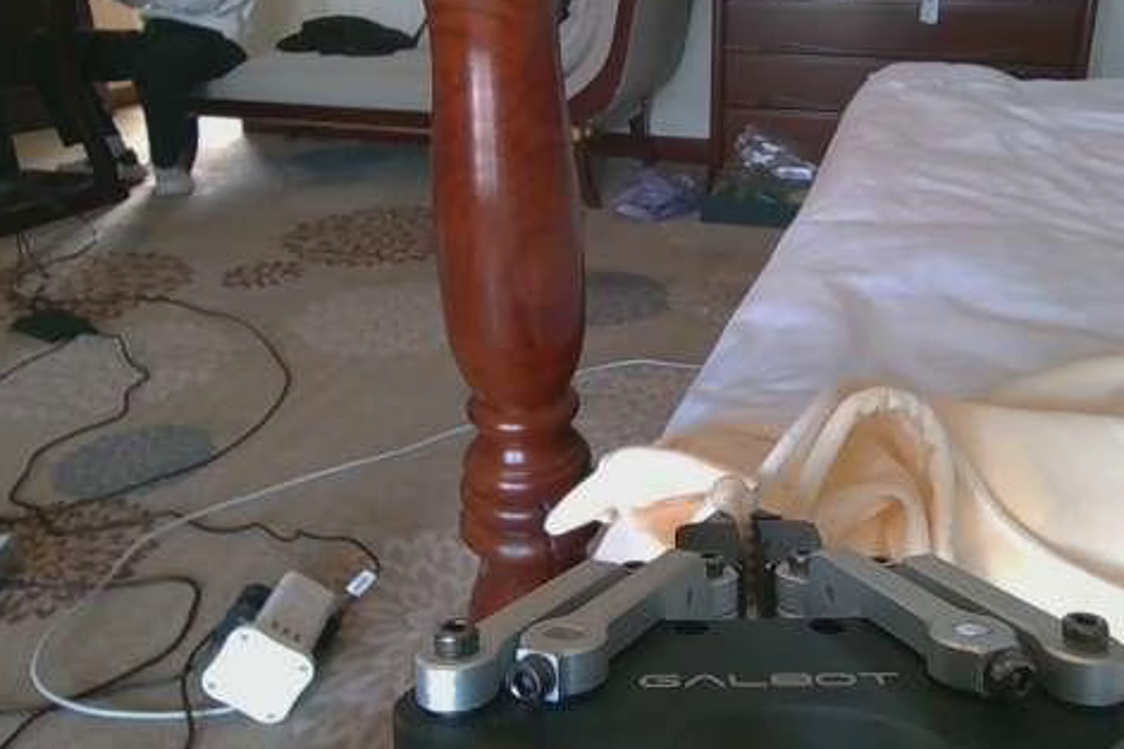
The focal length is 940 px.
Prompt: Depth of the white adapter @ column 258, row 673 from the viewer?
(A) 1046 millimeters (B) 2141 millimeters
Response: (A)

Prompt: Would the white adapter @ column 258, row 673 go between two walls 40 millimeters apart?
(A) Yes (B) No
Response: (B)

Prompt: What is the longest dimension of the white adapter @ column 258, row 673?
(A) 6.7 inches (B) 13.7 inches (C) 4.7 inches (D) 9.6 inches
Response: (A)

